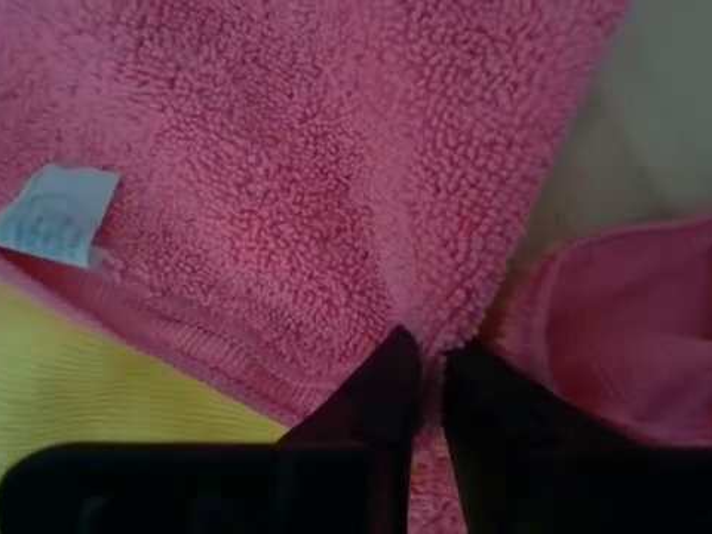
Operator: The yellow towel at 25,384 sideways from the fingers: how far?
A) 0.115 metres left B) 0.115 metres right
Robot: A) 0.115 metres left
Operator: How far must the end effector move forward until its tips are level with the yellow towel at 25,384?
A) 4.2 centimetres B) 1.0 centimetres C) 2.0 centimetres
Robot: C) 2.0 centimetres
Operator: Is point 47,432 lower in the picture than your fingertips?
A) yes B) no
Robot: A) yes
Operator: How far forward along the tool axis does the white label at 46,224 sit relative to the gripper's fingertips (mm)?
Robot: 14 millimetres.
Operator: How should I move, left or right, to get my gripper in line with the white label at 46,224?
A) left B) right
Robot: A) left
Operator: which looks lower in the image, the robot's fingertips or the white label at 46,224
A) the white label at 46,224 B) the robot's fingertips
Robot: B) the robot's fingertips
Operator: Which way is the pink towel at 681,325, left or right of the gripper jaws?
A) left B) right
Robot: B) right
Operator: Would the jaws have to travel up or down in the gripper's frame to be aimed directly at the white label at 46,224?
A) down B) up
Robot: B) up
